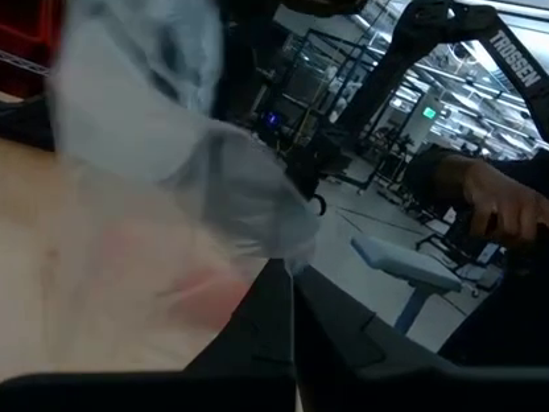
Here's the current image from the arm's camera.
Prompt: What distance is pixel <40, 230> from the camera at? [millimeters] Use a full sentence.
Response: The range from the camera to pixel <40, 230> is 348 millimeters.

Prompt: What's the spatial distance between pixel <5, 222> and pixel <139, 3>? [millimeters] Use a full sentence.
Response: The direct distance between pixel <5, 222> and pixel <139, 3> works out to 295 millimeters.

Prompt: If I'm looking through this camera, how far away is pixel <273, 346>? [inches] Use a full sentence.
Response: The estimated depth of pixel <273, 346> from the camera is 2.5 inches.

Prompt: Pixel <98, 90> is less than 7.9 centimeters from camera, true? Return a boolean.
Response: False

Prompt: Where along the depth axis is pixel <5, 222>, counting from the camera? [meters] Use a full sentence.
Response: The distance between the lens and pixel <5, 222> is 0.335 meters.

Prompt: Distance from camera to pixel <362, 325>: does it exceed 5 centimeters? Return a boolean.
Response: True

